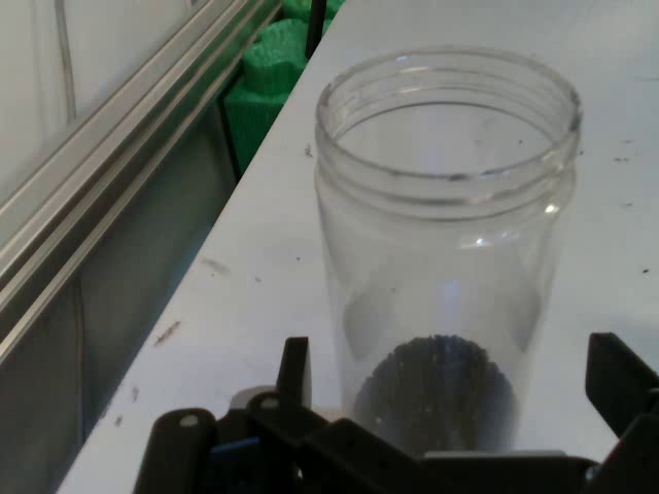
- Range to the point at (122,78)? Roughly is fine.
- Approx. 61cm.
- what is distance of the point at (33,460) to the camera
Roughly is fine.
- Approx. 57cm.
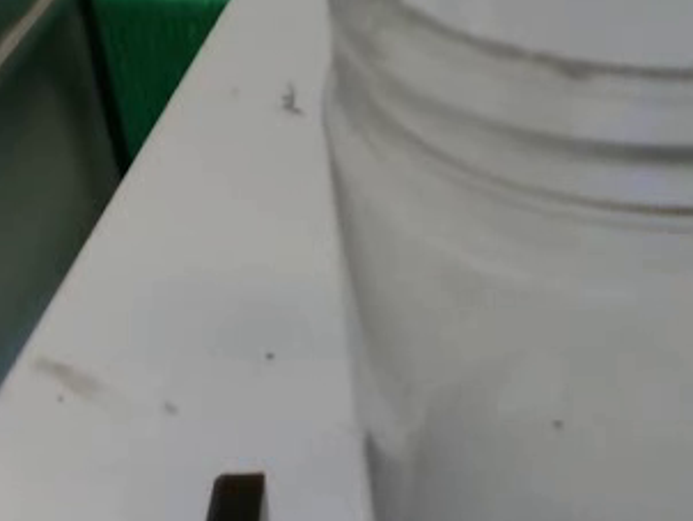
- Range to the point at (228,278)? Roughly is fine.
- Approx. 37cm.
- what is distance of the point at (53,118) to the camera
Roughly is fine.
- Approx. 80cm.
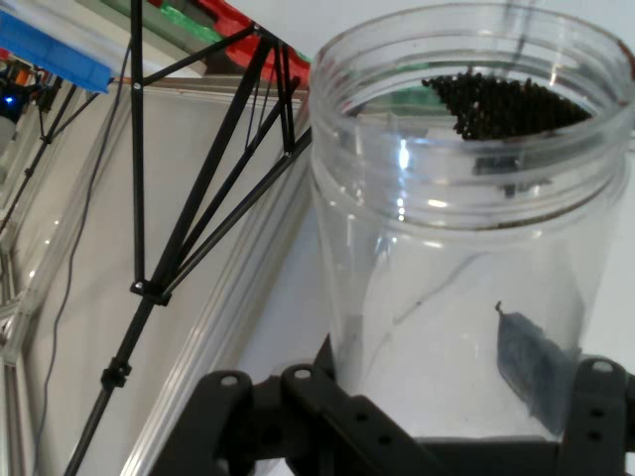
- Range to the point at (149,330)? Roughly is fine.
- Approx. 159cm.
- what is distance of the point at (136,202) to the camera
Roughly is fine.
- Approx. 90cm.
